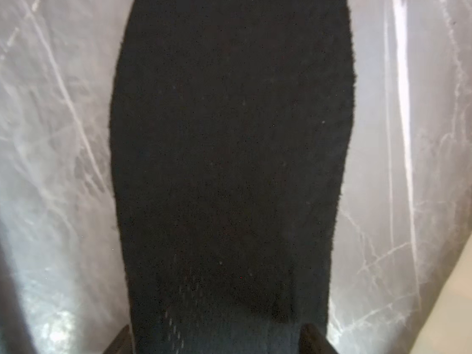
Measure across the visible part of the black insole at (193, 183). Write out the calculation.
Actual size ~ 7.9 cm
Edges: (114, 183), (340, 183)
Size in the image = 340 - 114 = 226 px
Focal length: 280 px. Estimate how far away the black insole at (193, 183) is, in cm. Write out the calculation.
Distance = focal length * actual size / size in the image = 280 * 7.9 / 226 = 9.8 cm
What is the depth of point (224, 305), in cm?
9.4
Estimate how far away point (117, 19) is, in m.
0.084
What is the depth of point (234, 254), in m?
0.094
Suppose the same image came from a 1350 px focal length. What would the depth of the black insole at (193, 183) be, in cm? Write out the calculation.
Distance = focal length * actual size / size in the image = 1350 * 7.9 / 226 = 47.2 cm
